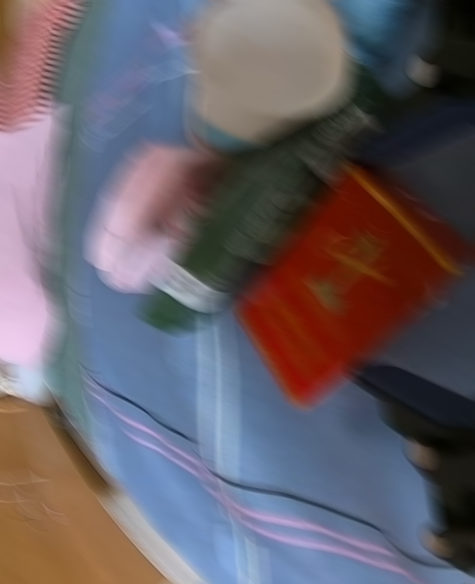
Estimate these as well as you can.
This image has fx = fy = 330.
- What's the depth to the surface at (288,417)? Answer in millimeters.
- That's 168 mm.
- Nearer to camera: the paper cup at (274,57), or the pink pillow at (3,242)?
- The paper cup, by the look of it.
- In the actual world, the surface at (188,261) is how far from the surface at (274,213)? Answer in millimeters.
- It comes to 40 mm.
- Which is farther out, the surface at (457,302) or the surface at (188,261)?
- The surface at (188,261) is further away.
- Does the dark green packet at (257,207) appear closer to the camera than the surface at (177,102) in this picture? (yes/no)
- yes
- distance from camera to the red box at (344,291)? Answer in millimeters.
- Close to 110 mm.
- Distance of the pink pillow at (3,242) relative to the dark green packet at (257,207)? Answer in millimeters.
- That's roughly 570 mm.
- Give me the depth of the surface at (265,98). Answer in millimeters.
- 90 mm.
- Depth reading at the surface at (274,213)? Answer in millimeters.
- I'd say 118 mm.
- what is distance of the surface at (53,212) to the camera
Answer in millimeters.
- The surface at (53,212) sits about 506 mm away.
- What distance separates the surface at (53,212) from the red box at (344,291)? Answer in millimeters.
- Close to 551 mm.
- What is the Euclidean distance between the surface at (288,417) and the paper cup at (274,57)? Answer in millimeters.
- 163 mm
